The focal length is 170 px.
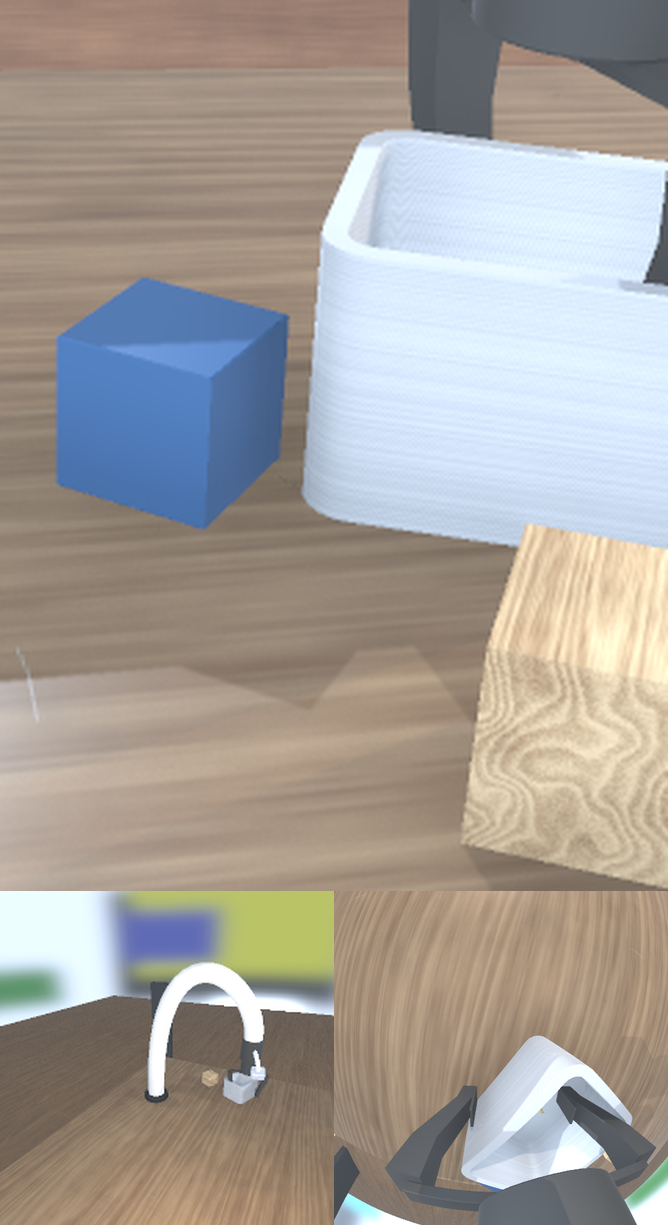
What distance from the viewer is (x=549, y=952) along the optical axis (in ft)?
0.380

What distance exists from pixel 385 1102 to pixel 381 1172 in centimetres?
214.6

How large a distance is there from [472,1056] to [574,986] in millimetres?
109

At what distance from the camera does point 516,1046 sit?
0.140 meters

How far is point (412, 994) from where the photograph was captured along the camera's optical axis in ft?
0.392

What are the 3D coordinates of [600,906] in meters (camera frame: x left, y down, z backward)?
(-0.106, -0.157, -0.098)

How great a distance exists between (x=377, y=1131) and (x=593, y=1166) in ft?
1.148

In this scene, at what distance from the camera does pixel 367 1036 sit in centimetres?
12.6

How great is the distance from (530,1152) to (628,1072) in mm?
149

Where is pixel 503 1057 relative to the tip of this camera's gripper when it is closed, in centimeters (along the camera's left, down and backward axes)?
(1.4, -3.3, 0.2)

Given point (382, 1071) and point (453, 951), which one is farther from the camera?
point (382, 1071)

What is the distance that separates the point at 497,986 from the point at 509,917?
0.065 meters

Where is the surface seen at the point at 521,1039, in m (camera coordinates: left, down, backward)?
(-0.017, -0.016, -0.138)

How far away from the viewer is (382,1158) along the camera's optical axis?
18.3 cm

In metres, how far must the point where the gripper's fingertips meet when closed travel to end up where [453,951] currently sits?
0.136

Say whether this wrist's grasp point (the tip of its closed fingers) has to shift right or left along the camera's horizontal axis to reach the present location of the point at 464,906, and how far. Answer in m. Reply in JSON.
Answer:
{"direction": "left", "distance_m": 0.046}

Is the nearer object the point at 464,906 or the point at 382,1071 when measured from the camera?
the point at 464,906

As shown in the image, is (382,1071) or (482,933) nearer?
(482,933)

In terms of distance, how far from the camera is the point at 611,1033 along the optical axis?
14.2cm

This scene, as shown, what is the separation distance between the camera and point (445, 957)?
4.42 inches

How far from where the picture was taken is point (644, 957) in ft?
0.379

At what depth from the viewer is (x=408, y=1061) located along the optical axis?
138mm

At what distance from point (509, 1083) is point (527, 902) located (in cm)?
15.7

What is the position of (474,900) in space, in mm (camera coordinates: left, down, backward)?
(21, -137, -96)
